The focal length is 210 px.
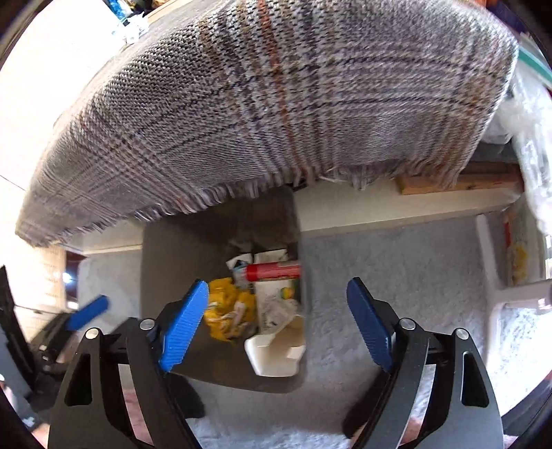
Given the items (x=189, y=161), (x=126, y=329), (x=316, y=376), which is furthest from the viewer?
(x=316, y=376)

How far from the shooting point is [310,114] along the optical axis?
0.103 metres

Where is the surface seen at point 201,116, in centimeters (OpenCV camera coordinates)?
(-4.1, -6.0, 10.0)

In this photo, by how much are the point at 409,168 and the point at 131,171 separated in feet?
0.741

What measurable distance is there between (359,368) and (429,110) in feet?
1.310

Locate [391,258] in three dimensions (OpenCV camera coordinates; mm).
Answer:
(212, 57, 345)

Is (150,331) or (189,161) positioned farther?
(189,161)

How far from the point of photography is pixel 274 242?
0.390 m

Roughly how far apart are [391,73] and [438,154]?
8.6cm

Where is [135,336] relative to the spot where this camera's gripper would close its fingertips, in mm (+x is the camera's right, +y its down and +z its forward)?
(-55, 6, -69)

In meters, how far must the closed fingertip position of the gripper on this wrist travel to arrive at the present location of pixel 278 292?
0.209

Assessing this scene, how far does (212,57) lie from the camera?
65 millimetres

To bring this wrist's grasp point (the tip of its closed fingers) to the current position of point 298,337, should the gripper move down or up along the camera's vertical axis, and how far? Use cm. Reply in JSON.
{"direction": "down", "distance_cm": 7.9}

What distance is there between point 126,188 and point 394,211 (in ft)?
1.298

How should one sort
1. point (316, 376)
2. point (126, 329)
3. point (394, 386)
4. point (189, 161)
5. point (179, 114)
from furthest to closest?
1. point (316, 376)
2. point (189, 161)
3. point (179, 114)
4. point (126, 329)
5. point (394, 386)

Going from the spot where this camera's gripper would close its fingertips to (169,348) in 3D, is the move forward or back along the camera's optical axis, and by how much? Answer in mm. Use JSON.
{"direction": "back", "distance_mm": 62}

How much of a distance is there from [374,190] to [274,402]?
457 millimetres

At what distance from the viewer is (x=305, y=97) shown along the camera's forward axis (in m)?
0.091

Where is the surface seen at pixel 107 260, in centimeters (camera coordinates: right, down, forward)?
(-57.2, 11.5, 54.9)

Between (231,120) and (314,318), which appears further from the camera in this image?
(314,318)

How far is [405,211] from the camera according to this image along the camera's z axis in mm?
334

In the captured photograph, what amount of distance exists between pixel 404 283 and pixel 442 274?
0.087 meters

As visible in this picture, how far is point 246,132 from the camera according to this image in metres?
0.116

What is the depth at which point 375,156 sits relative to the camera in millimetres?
135

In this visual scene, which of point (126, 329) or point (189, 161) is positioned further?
point (189, 161)

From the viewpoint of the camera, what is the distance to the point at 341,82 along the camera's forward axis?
0.080m

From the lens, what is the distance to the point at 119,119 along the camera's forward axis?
86 mm
